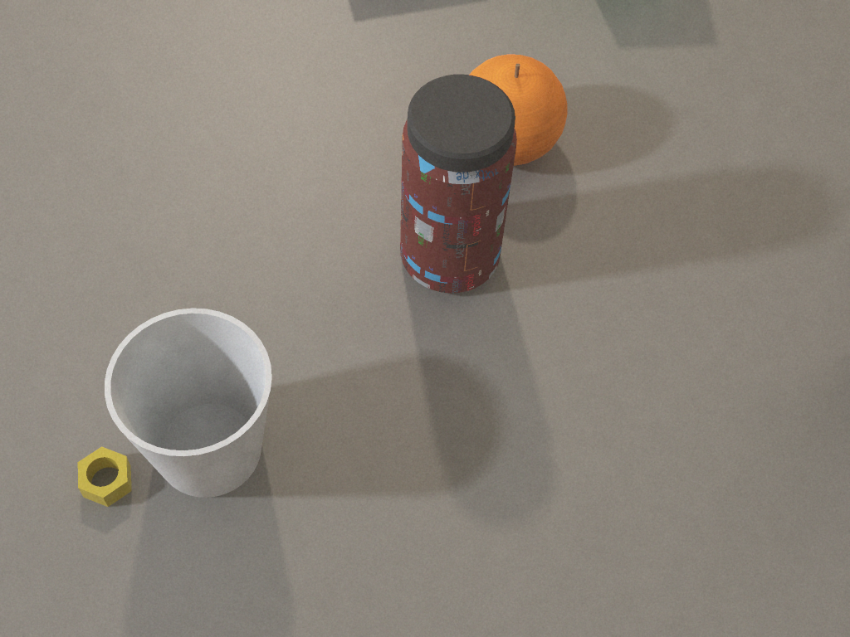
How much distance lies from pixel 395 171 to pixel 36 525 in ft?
0.988

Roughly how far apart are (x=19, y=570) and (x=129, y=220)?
223 millimetres

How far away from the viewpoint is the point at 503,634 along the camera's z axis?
0.643 metres

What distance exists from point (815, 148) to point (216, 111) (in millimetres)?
385

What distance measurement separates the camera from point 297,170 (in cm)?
78.5

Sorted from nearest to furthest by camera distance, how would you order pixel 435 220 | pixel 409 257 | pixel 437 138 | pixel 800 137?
pixel 437 138, pixel 435 220, pixel 409 257, pixel 800 137

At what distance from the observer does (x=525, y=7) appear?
0.859 metres

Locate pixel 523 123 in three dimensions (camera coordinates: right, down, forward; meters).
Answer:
(0.058, -0.116, 0.743)

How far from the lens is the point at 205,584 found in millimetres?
652

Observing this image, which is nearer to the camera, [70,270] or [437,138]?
[437,138]

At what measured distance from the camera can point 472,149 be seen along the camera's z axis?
62.9 centimetres

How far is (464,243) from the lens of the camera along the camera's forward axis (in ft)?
2.267

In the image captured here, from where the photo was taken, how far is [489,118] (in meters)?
0.639

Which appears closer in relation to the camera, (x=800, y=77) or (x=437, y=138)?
(x=437, y=138)

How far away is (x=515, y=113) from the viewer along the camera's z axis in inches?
29.17

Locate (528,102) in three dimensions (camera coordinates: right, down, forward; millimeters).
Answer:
(61, -128, 742)

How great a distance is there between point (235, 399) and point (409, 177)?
0.155 m

